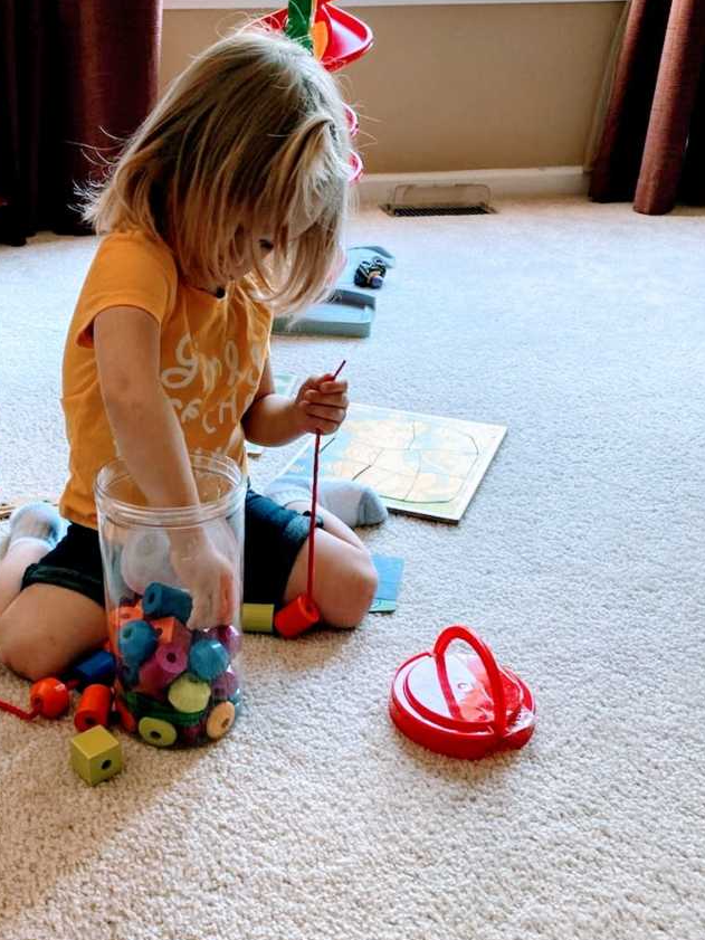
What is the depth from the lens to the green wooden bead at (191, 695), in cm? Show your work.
Edges: (167, 695), (211, 694)
Actual size parallel to the image plane ≈ 3.5 cm
Size in pixels = √((211 - 167)² + (695 - 694)²) = 44 px
Focal length ≈ 1030 px
Depth = focal length · actual size / size in pixels = 1030 · 3.5 / 44 = 81.9 cm
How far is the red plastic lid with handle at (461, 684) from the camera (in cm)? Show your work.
Edges: (419, 653), (516, 750)
Actual size parallel to the image plane ≈ 11.2 cm
Size in pixels = √((516 - 419)² + (750 - 653)²) = 137 px
Depth = focal length · actual size / size in pixels = 1030 · 11.2 / 137 = 84.2 cm
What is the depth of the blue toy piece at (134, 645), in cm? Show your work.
Edges: (135, 619), (134, 672)
Actual size parallel to the image plane ≈ 4.1 cm
Size in pixels = √((135 - 134)² + (672 - 619)²) = 53 px
Depth = focal length · actual size / size in pixels = 1030 · 4.1 / 53 = 79.7 cm
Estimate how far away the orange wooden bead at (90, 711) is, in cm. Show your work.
Edges: (92, 684), (92, 728)
Actual size parallel to the image plane ≈ 3.6 cm
Size in pixels = 728 - 684 = 44 px
Depth = focal length · actual size / size in pixels = 1030 · 3.6 / 44 = 84.3 cm
